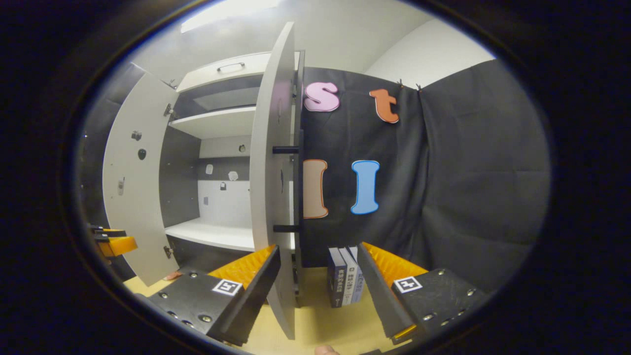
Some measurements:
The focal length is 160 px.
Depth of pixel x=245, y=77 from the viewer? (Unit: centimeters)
40.3 centimeters
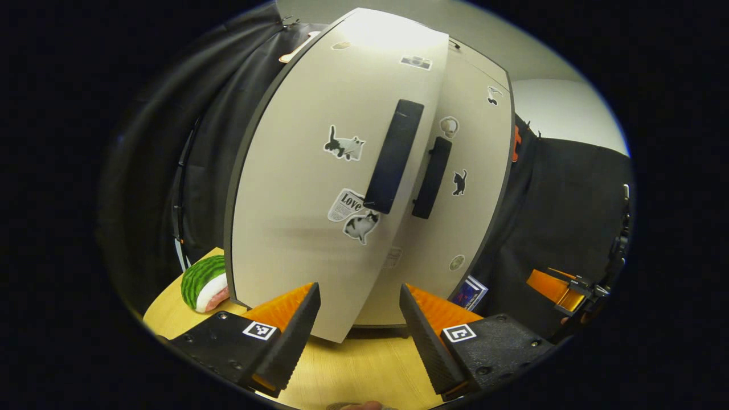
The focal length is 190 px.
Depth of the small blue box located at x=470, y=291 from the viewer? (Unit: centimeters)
39.4 centimeters
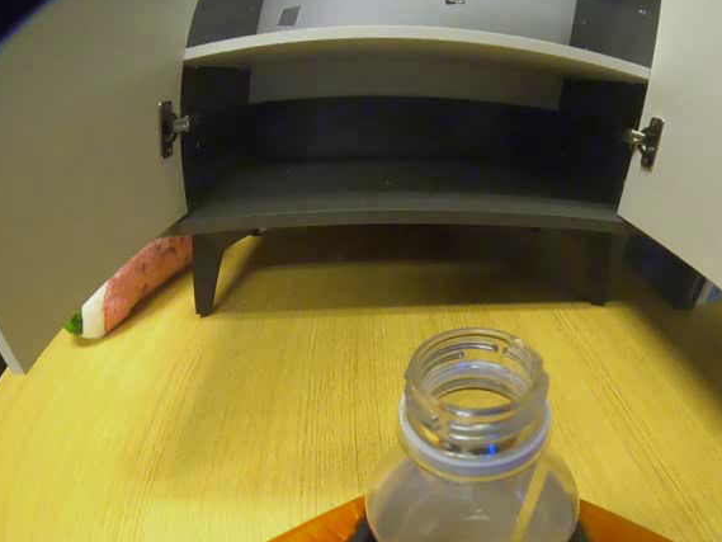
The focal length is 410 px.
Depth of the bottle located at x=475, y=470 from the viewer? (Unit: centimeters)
7.9 centimeters
